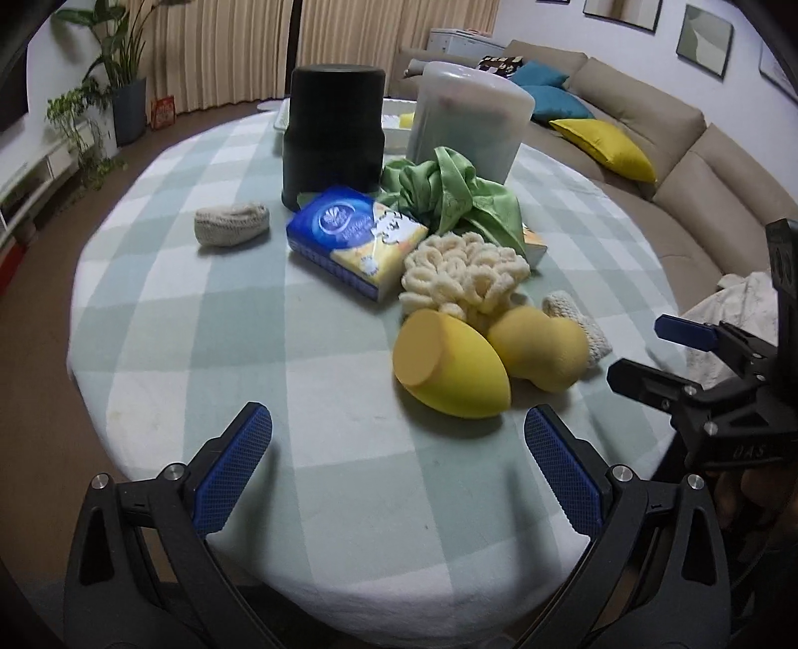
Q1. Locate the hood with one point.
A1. Not in the image.

Q2. Locate the checked table with one point.
A2. 210,320

Q3. How far away from the viewer does the black canister sit, in centimetres?
A3. 17.6

Q4. What is the length of the yellow sponge located at 449,370 at its widest or tallest, whichever is longer, in centimetres?
A4. 5.7

Q5. Where in the image can you see a tan sponge?
A5. 541,347

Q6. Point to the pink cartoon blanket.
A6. No pink cartoon blanket in view.

